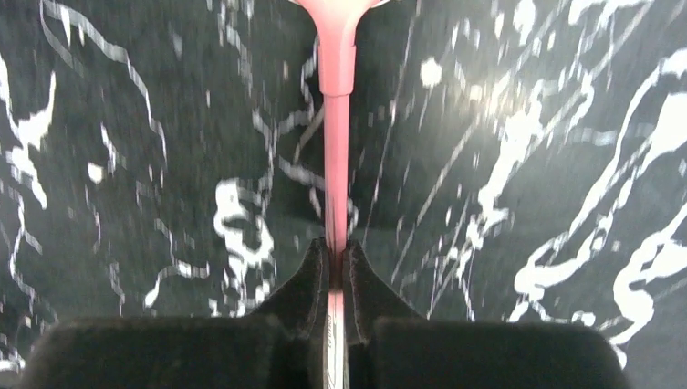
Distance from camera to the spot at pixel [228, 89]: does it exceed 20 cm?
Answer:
no
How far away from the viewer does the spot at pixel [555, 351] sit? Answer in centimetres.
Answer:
Looks like 3.2 cm.
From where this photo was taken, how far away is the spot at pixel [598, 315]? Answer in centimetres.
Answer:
I'd estimate 17.5 cm.
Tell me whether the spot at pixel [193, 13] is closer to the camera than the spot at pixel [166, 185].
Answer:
yes
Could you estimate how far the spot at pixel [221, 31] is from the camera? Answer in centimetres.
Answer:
12.3 cm.
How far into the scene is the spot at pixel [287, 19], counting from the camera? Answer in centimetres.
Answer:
It's 11.9 cm away.
